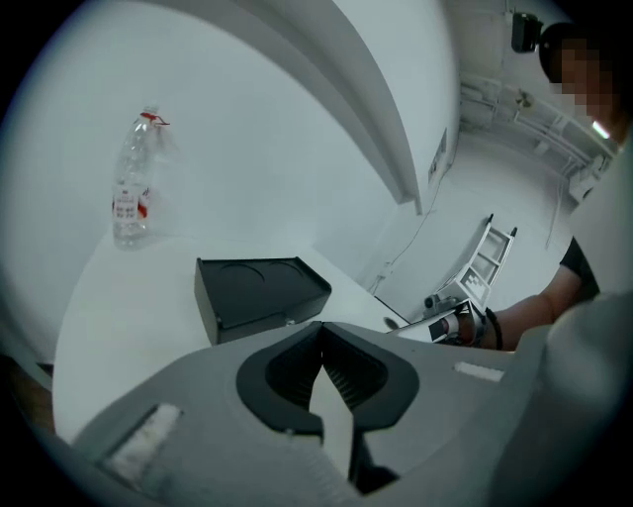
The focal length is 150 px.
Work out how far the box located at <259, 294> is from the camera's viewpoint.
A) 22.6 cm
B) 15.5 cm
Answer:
A
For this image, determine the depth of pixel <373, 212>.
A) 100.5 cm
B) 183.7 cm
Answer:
A
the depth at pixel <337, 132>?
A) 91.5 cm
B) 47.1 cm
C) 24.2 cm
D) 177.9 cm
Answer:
B
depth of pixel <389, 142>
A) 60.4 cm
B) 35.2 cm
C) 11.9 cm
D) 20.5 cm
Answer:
A
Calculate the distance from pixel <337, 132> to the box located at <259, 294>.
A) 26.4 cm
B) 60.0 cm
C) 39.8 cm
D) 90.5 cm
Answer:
B
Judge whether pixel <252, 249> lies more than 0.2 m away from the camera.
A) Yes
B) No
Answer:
A
